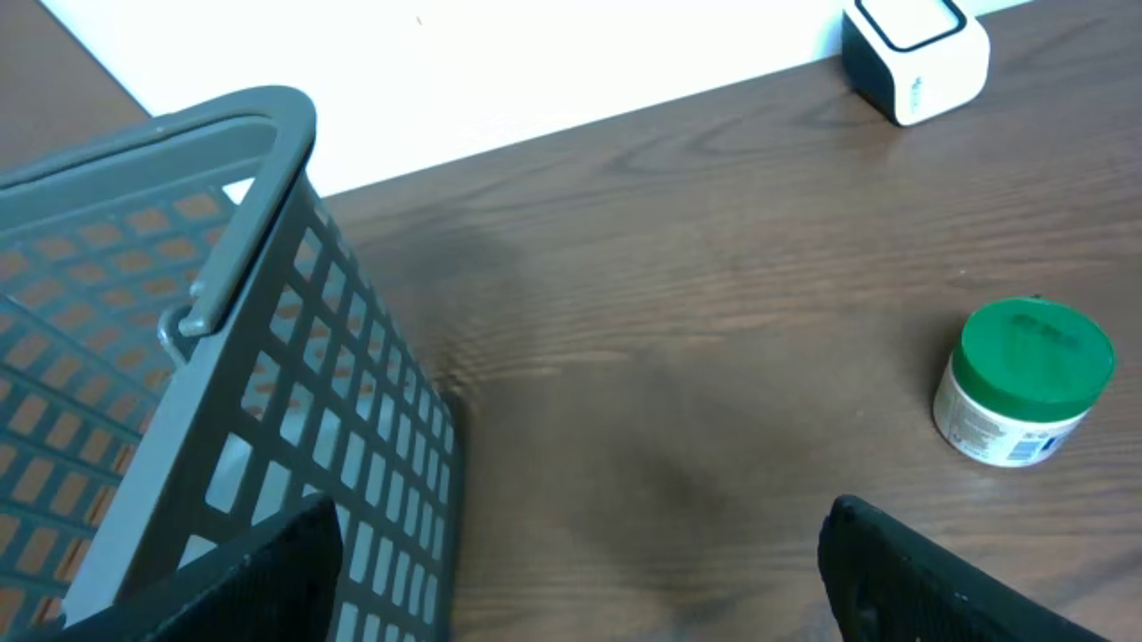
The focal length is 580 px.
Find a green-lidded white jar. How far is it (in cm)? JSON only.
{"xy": [1028, 371], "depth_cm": 29.4}
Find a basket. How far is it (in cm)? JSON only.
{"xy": [156, 198], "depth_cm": 33.1}
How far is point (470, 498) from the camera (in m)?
0.439
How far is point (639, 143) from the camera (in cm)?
64.7
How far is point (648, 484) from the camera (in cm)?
40.6
